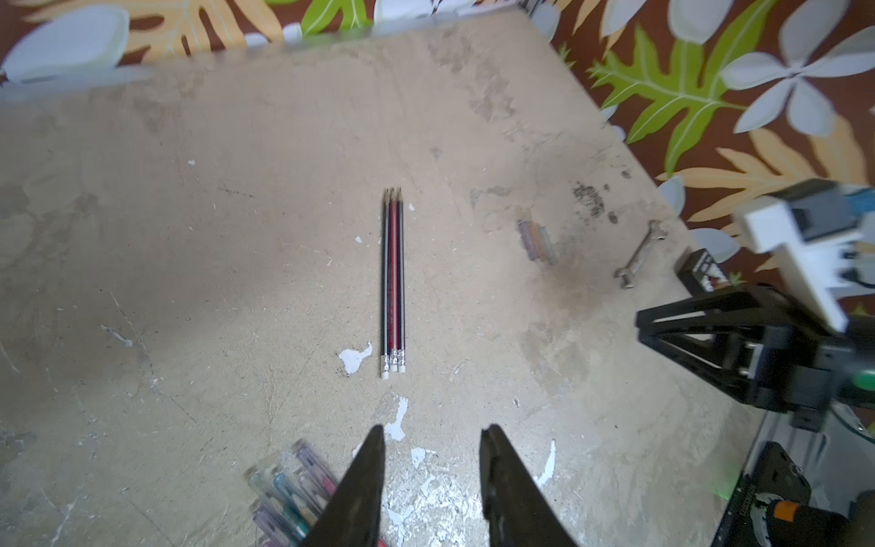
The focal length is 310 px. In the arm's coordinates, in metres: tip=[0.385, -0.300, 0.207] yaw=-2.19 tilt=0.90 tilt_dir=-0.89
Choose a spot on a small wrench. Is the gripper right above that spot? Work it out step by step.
Small wrench: pixel (627, 272)
Where the gripper would land: (365, 419)
Offset right in the image ≈ 0.339 m
Offset up in the image ≈ 0.167 m
Image right, in the arm's axes = (cos(yaw), sin(yaw)) = (cos(-2.19), sin(-2.19)) = (-0.580, -0.814)
Image up, in the arm's axes = (-sin(yaw), cos(yaw)) = (0.814, -0.580)
Move = offset right × image right + offset up × image up = 0.339 × (-0.580, -0.814) + 0.167 × (0.814, -0.580) = (-0.061, -0.373) m
Goal = tip + move = (0.385, -0.300) + (-0.061, -0.373) = (0.324, -0.673) m
Distance to move = √((-0.061)² + (-0.373)²) = 0.378 m
Lined up (within 0.02 m)? 0.378 ≥ 0.02, so no
